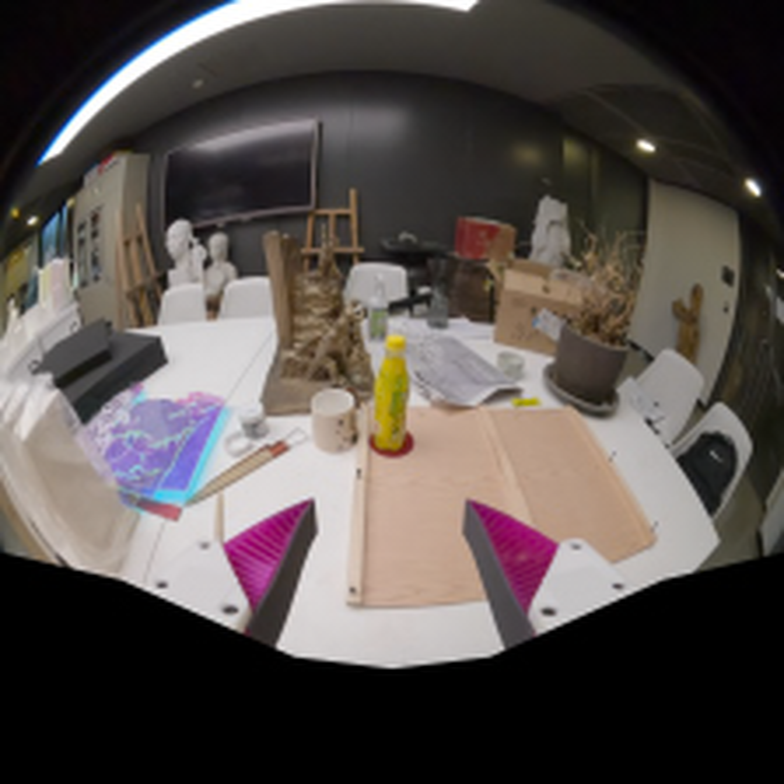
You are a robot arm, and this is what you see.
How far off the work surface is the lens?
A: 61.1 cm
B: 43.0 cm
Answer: B
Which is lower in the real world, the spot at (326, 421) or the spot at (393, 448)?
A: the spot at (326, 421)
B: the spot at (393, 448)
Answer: B
